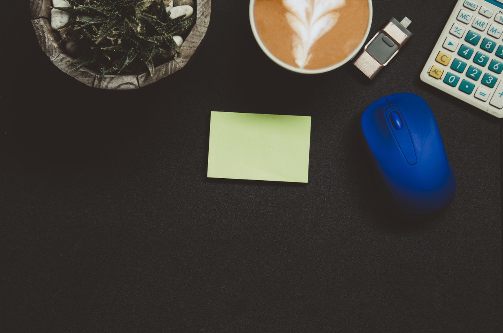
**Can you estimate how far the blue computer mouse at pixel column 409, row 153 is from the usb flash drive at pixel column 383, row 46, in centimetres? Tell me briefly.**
Roughly 8.5 cm.

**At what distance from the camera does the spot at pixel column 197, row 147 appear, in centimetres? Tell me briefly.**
The spot at pixel column 197, row 147 sits about 32.2 cm away.

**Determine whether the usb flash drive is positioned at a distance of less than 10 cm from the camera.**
No

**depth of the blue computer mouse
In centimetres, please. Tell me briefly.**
Maybe 29.9 cm.

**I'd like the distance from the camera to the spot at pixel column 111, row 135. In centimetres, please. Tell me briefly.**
Approximately 32.4 cm.

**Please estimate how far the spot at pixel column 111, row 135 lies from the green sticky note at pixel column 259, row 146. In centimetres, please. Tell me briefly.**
Approximately 11.7 cm.

